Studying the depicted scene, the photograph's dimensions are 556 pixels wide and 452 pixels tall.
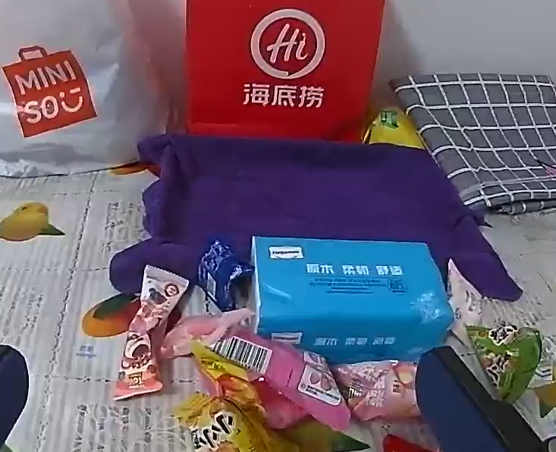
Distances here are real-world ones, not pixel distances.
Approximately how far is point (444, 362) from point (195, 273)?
31.6 centimetres

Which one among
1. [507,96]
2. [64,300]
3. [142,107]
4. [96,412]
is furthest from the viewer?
[507,96]

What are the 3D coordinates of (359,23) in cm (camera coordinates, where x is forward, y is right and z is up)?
(49.5, 9.9, 23.0)

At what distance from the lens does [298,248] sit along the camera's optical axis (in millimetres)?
371

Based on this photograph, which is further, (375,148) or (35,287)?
(375,148)

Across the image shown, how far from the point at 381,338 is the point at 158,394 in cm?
17.1

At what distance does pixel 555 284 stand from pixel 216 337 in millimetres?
390

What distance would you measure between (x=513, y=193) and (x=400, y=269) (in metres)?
0.28

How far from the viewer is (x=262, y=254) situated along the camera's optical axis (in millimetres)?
364

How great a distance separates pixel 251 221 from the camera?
480mm

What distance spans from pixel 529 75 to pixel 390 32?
0.891ft

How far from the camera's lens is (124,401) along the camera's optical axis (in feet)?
1.00

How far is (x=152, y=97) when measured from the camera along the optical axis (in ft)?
1.69

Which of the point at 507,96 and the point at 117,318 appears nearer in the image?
the point at 117,318

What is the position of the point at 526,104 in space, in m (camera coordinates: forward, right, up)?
(0.665, 0.409, 0.192)

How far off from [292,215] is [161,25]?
315 mm

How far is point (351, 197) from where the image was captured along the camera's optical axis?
539 millimetres

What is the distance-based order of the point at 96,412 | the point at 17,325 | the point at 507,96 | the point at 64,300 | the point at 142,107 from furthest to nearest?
the point at 507,96, the point at 142,107, the point at 64,300, the point at 17,325, the point at 96,412

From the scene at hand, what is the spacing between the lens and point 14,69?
42.1 cm

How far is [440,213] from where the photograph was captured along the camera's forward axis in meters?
0.52

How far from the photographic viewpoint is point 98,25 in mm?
408

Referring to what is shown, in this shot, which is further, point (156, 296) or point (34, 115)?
point (34, 115)

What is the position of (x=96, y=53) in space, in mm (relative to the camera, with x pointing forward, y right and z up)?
(426, -181, 177)
